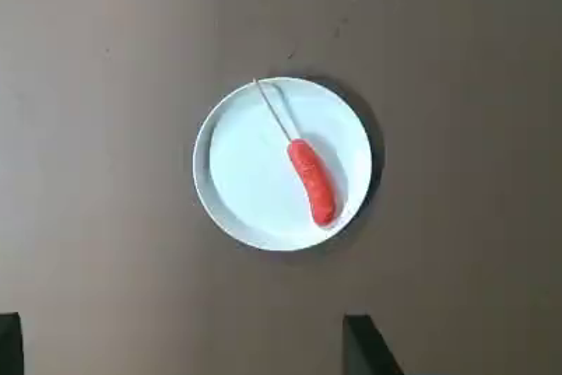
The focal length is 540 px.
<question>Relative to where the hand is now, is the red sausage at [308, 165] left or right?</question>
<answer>right</answer>
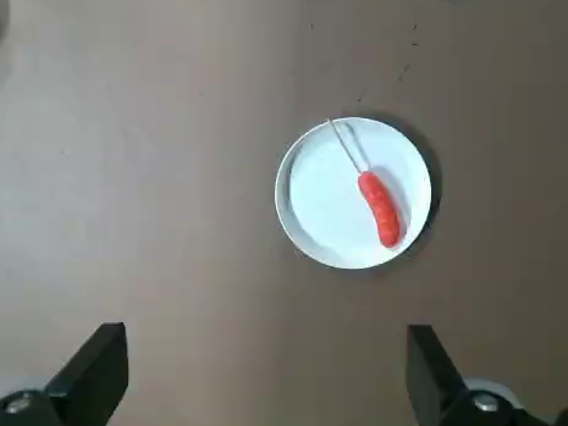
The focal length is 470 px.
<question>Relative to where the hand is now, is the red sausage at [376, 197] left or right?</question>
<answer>right</answer>
